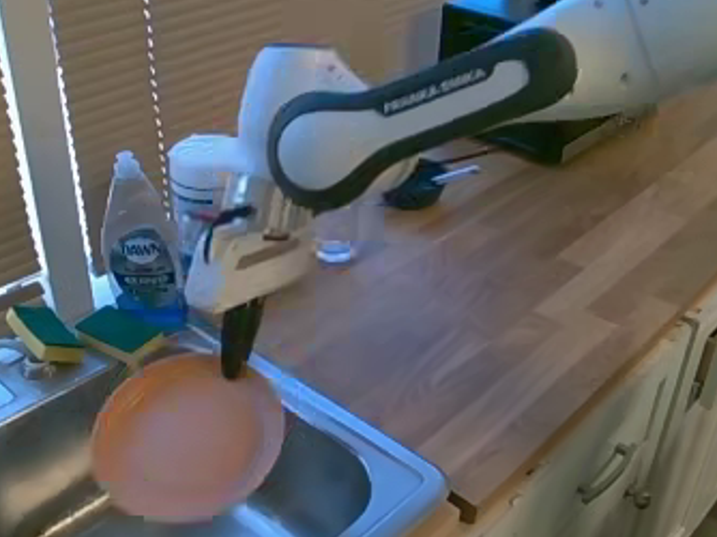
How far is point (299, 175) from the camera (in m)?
0.72
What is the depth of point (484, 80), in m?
0.68
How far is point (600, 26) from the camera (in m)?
0.67
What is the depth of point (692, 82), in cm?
68.8
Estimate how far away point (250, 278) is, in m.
0.86
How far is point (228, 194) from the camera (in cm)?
86.1
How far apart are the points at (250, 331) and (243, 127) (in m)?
0.22
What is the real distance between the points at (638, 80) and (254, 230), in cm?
36.7
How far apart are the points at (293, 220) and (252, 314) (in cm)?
11.9
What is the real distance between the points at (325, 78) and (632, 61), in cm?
27.2
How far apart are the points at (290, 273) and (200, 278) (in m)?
0.16
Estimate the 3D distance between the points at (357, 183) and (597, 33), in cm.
22.0
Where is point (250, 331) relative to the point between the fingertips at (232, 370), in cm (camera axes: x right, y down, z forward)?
1.9, -4.3, -1.7
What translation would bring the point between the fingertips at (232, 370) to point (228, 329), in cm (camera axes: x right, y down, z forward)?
-0.3, -4.7, -2.5
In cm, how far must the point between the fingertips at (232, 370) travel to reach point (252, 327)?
5.5
